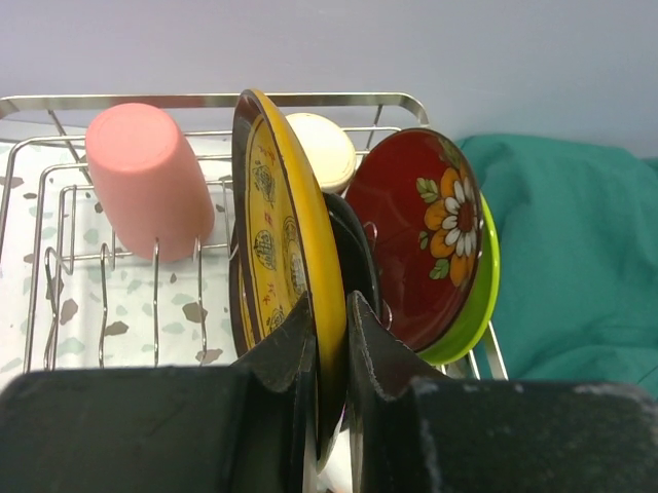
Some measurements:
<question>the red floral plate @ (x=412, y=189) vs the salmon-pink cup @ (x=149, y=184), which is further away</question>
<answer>The red floral plate is further.</answer>
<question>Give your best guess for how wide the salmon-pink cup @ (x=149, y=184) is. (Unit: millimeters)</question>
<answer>I'd put it at 65 mm.</answer>
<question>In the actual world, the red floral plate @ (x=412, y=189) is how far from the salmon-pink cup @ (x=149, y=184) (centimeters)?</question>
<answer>The distance is about 17.4 cm.</answer>
